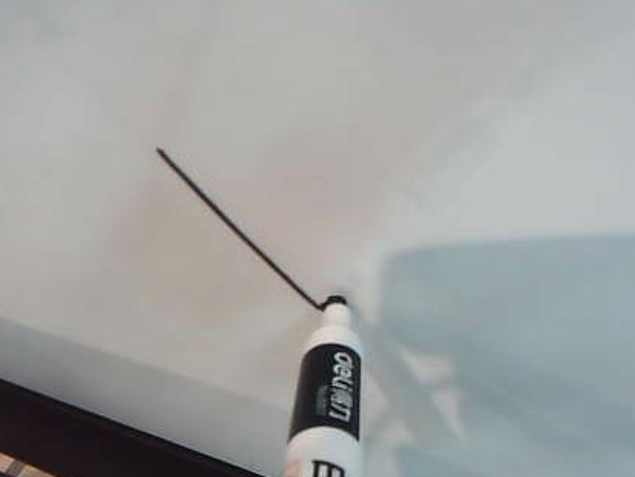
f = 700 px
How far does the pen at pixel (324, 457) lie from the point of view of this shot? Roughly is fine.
~11 centimetres
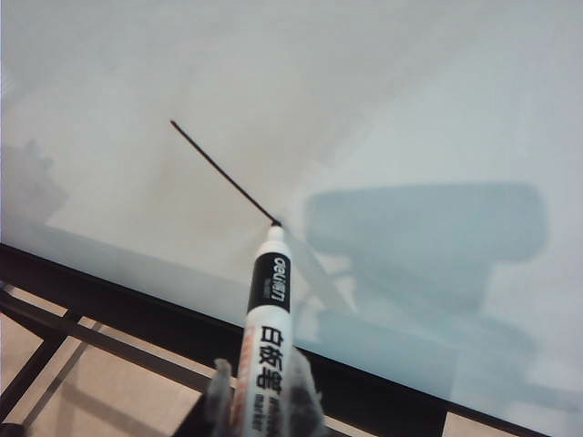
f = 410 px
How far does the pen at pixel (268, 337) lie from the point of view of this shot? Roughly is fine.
~11 centimetres
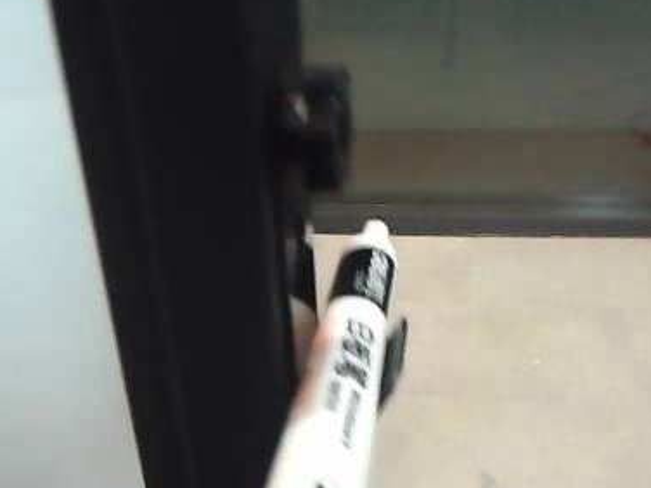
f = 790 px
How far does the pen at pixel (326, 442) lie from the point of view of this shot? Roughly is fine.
~13 centimetres
